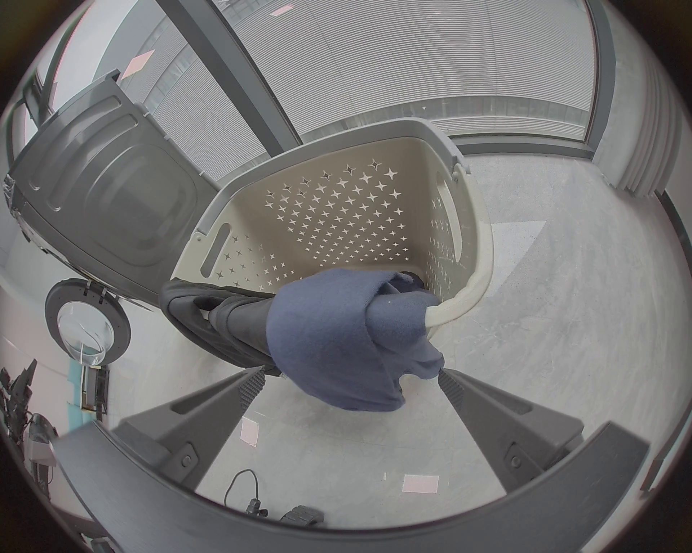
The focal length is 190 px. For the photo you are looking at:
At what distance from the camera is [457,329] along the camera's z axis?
37.0 cm

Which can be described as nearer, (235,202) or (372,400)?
(372,400)

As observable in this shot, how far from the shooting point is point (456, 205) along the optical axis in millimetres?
139

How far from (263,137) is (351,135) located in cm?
56.1

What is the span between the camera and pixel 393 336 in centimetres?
8.7

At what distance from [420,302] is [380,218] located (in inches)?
11.60

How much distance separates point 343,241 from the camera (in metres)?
0.437

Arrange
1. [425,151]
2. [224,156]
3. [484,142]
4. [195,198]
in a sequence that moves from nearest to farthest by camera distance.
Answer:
[425,151], [195,198], [484,142], [224,156]

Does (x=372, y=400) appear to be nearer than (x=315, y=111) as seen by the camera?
Yes

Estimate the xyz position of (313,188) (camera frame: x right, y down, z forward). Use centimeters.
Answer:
(-5.8, -15.5, 30.8)

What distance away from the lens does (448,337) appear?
14.59 inches

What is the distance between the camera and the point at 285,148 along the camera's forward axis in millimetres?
623

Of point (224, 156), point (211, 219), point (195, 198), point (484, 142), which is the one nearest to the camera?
point (211, 219)

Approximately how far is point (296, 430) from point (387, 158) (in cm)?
60.5

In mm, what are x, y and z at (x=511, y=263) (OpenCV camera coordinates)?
(422, -33, 383)

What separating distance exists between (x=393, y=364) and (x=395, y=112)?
0.863 m

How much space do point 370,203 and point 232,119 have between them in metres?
0.814

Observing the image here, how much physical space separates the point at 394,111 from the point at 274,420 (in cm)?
112.2

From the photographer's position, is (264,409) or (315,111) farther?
(315,111)

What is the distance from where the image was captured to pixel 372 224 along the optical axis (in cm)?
37.2

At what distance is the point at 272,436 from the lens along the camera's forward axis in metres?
0.386

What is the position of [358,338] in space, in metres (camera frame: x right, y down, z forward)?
(0.006, 0.032, 0.094)

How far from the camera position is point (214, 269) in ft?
0.961
